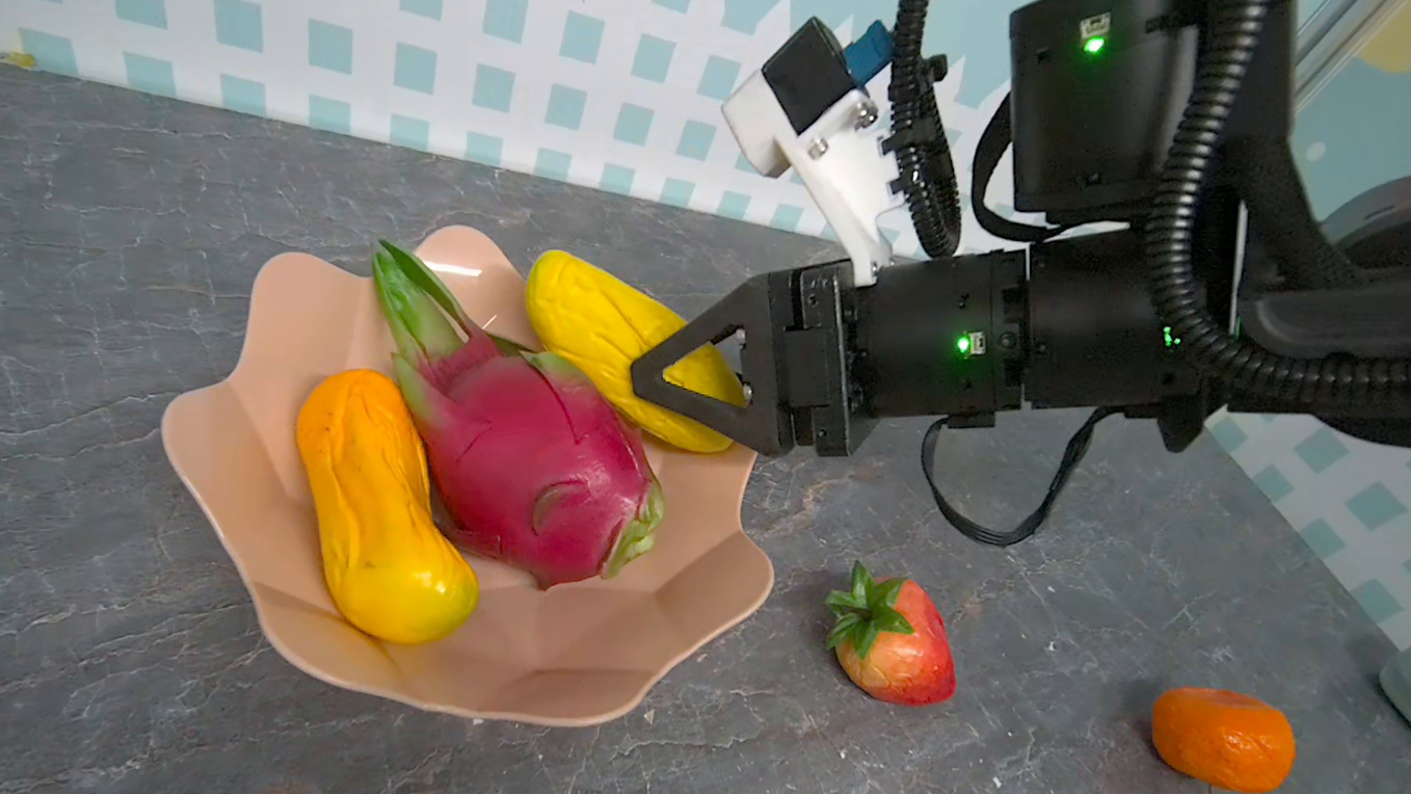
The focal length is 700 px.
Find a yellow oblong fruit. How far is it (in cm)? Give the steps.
Location: (396, 570)
Edge pixels: (321, 382), (425, 641)
Span in the image = √((425 - 321)² + (641 - 382)²) = 279 px
True span ≈ 10.8 cm
Distance from the camera = focal length · true span / span in the image = 700 · 10.8 / 279 = 27.1 cm
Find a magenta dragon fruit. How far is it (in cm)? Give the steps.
Location: (549, 487)
Edge pixels: (442, 501), (544, 352)
Span in the image = √((544 - 442)² + (501 - 352)²) = 181 px
True span ≈ 7.4 cm
Distance from the camera = focal length · true span / span in the image = 700 · 7.4 / 181 = 28.6 cm
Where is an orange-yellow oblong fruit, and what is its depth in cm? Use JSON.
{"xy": [1220, 734], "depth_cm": 36.1}
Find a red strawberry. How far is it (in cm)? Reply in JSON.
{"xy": [887, 635], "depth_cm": 32.9}
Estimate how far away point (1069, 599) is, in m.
0.458
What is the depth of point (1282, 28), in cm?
17.3
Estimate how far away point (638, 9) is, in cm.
53.4
